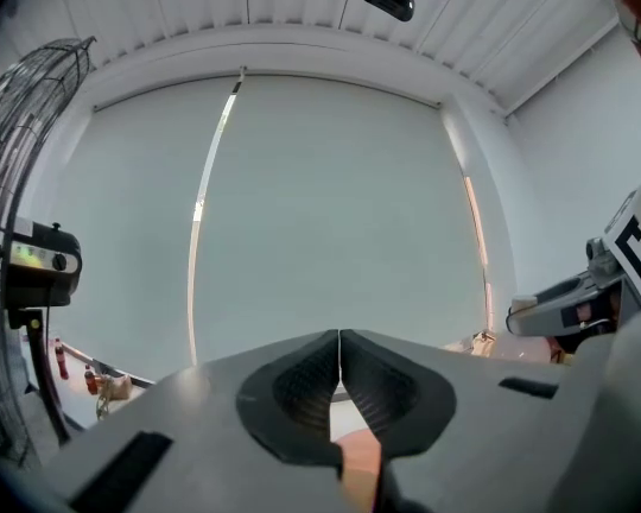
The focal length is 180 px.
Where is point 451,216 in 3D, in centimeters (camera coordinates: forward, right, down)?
(97.5, 85.5, -25.1)

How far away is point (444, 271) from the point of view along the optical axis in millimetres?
913

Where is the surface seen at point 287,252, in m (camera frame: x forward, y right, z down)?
(0.811, -0.149, -0.018)

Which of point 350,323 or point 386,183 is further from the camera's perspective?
point 386,183

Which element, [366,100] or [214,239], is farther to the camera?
[366,100]

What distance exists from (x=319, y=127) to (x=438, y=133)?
1.01m

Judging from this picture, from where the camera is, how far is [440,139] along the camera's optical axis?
107.4 cm

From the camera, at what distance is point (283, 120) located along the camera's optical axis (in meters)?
0.90

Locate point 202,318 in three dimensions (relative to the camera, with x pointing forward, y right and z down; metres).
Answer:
(0.728, -0.536, 0.288)

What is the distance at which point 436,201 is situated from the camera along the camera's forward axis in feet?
3.18

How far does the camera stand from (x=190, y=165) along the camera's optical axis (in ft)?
2.64

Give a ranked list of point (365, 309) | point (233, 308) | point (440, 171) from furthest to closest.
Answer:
1. point (440, 171)
2. point (365, 309)
3. point (233, 308)

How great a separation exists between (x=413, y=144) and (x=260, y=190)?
1068 millimetres

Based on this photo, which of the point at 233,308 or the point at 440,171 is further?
the point at 440,171

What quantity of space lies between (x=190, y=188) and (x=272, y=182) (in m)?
0.44

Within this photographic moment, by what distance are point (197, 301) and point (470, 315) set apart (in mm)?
1540

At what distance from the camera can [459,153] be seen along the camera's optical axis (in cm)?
108.3

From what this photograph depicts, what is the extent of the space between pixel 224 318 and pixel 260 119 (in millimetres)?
1110

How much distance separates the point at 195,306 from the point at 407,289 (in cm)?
103.4

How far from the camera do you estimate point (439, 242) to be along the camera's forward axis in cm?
93.2

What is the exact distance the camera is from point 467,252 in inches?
37.85

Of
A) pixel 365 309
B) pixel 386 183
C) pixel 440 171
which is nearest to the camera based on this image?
pixel 365 309

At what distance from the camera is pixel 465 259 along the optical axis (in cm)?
95.3
